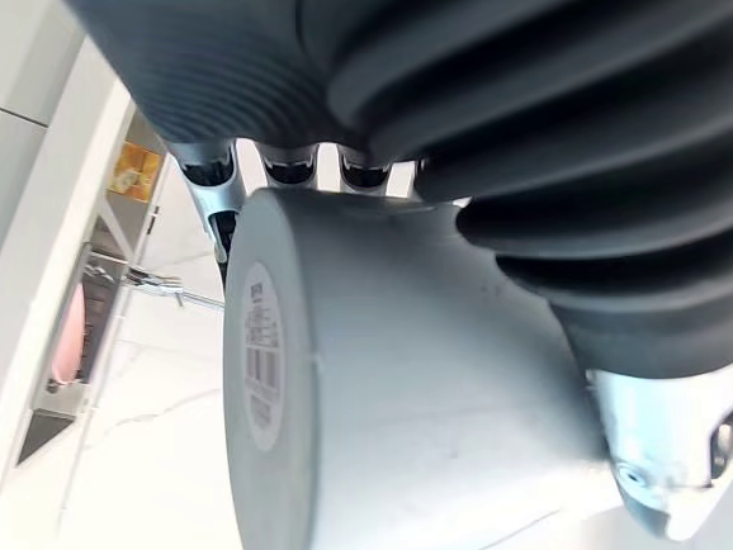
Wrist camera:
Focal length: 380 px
Prompt: Work out whether pixel column 318, row 422 or pixel column 230, row 181 is the more distant one.
Response: Pixel column 230, row 181 is deeper.

Prompt: Work out whether pixel column 95, row 409 or pixel column 495, row 453 is the more distant one.
Response: Pixel column 95, row 409 is deeper.

Prompt: Work out whether pixel column 310, row 527 or pixel column 232, row 188 is the more distant one.
Response: Pixel column 232, row 188 is deeper.

Prompt: Work out how far pixel column 277, row 477 is from the camera's viewpoint. Use cm.
Response: I'd estimate 8 centimetres.

Prompt: In three-dimensional space, how far apart are pixel column 95, row 409 and pixel column 232, row 188? Use cm.
Response: approx 92 centimetres

